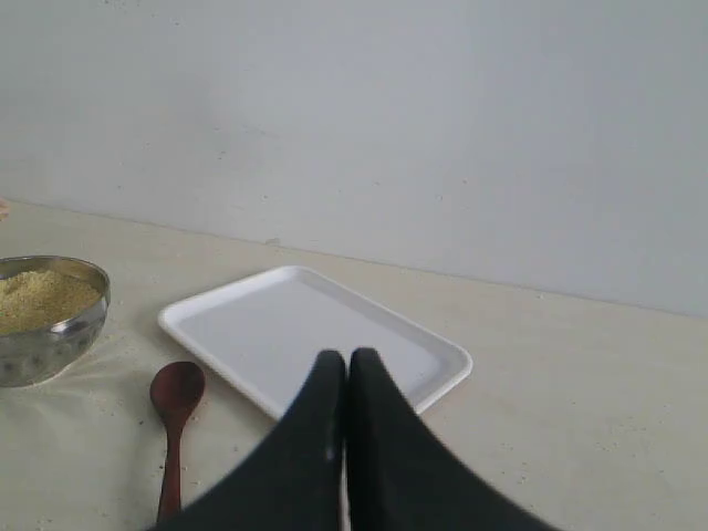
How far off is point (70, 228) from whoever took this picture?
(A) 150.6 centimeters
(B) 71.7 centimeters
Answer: B
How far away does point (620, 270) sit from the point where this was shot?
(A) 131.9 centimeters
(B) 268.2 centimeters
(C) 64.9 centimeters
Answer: C
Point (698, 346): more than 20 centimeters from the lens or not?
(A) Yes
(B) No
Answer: A
